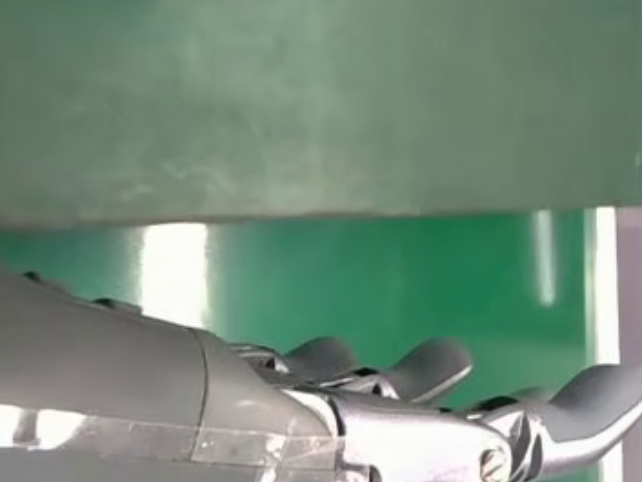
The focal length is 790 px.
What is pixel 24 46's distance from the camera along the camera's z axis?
26.2cm

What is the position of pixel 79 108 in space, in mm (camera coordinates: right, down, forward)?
(-80, -45, 276)

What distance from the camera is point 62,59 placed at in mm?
271

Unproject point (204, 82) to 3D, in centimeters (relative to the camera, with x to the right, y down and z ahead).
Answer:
(-4.4, -6.2, 31.0)

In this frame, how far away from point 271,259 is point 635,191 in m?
0.34

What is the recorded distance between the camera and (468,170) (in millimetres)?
438

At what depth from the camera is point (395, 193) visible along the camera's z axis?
393mm

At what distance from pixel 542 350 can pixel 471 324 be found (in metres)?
0.10

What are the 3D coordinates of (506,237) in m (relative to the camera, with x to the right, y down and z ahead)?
(0.136, -0.003, 0.560)

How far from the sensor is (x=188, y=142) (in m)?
0.31

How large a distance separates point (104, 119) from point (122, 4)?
42 millimetres

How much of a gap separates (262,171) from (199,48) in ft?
0.18

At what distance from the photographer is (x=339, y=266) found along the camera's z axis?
0.43m

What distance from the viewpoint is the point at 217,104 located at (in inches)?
12.42

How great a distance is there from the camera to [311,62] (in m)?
0.35

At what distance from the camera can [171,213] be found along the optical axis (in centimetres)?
30.3

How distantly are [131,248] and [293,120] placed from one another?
0.281 ft

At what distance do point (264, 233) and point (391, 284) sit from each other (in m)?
0.10
